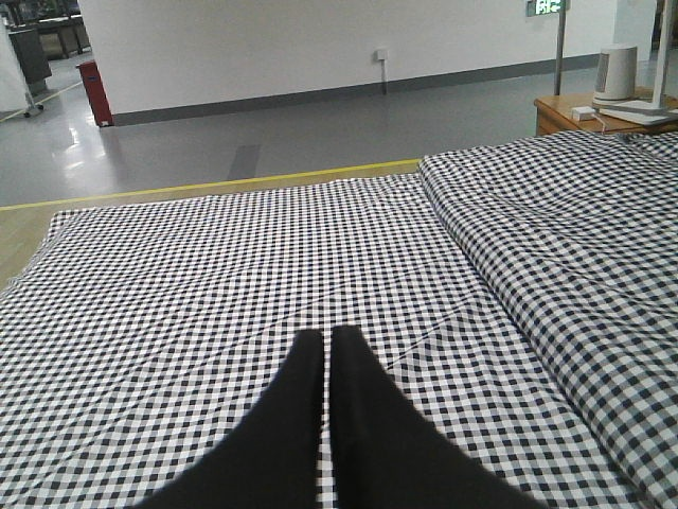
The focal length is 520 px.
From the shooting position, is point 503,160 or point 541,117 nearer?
point 503,160

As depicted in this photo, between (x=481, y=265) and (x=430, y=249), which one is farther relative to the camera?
(x=430, y=249)

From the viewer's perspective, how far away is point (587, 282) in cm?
77.8

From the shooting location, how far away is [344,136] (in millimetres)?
3753

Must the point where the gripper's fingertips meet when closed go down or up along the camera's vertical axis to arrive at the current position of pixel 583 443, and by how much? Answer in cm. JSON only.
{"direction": "down", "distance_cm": 21.6}

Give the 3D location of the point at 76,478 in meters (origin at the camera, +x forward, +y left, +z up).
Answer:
(0.675, 0.320, -0.316)

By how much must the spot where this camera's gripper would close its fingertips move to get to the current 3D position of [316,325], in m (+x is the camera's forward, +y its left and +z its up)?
(0.780, 0.019, -0.131)

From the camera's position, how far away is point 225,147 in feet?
12.757

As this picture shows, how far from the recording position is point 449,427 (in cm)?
66.6

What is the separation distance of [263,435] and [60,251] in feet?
4.617

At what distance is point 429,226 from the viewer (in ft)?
3.816

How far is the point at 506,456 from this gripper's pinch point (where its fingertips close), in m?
0.585

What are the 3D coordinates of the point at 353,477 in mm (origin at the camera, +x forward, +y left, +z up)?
(67, -3, -31)

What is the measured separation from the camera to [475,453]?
0.627 metres

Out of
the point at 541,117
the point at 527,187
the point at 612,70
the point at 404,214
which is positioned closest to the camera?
the point at 527,187

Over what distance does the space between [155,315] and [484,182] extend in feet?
2.527

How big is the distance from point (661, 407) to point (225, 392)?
1.816ft

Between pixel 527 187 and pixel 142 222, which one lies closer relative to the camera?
pixel 527 187

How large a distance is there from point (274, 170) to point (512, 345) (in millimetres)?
2639

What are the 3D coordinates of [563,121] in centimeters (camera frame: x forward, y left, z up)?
(179.3, -80.1, 37.4)

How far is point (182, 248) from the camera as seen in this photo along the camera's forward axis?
124.7 centimetres

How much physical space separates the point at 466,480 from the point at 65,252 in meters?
1.413

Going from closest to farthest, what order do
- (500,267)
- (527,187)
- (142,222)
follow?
1. (500,267)
2. (527,187)
3. (142,222)

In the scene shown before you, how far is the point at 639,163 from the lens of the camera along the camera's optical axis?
1110 millimetres

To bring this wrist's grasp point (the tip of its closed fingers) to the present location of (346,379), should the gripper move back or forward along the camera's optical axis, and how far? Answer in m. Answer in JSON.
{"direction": "back", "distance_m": 0.029}

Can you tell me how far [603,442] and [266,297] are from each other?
1.969ft

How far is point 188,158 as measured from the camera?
12.358 ft
